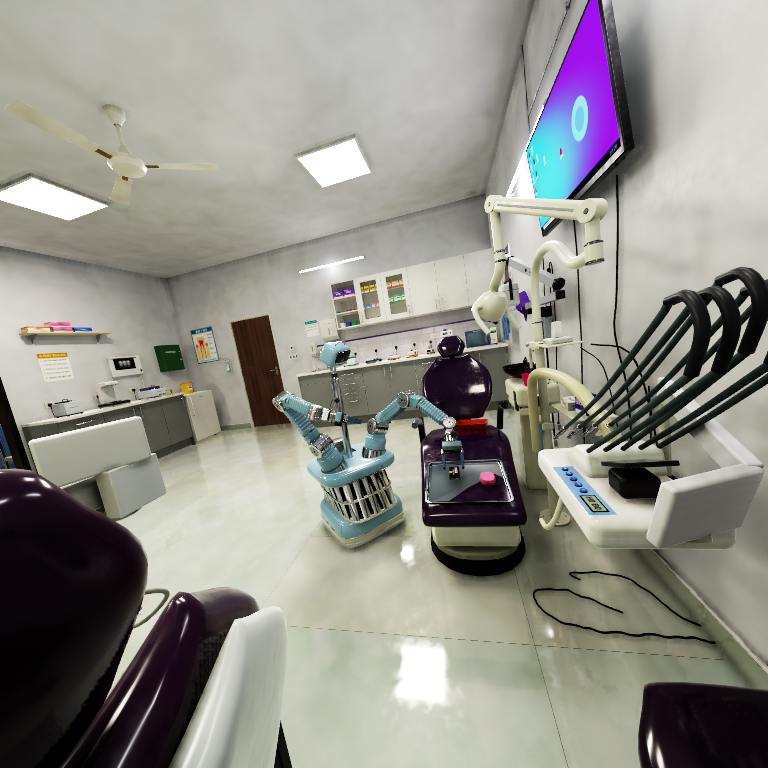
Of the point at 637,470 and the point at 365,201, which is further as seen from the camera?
the point at 365,201

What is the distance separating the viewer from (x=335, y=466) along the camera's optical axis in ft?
5.77

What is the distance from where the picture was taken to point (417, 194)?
388.1cm

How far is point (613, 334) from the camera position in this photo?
54.11 inches

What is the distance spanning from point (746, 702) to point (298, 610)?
145.1 centimetres

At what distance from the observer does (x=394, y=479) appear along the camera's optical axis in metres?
2.54

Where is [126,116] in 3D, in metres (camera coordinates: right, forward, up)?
(-1.818, 2.081, 1.889)

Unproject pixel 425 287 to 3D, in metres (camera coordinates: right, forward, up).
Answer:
(0.596, 4.231, 1.386)

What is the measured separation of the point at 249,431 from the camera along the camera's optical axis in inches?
210.81

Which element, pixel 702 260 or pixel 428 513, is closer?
pixel 702 260

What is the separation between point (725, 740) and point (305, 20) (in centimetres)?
298.8

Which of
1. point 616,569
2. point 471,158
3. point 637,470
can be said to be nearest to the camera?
point 637,470

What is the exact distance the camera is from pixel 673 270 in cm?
97.0

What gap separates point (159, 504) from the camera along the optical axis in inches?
110.94

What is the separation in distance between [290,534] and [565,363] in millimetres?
2198

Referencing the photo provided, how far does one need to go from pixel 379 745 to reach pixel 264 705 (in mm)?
961

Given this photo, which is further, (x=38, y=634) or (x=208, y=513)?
(x=208, y=513)

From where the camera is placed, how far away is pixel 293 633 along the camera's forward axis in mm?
1267

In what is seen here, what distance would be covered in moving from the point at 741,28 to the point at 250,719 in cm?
150.2

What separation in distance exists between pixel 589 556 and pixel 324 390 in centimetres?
375.1

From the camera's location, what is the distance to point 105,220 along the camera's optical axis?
331.5 cm

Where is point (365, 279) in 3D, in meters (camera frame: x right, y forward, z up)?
(-0.276, 4.397, 1.559)

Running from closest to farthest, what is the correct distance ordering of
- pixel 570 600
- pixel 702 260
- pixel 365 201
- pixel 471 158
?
pixel 702 260 < pixel 570 600 < pixel 471 158 < pixel 365 201
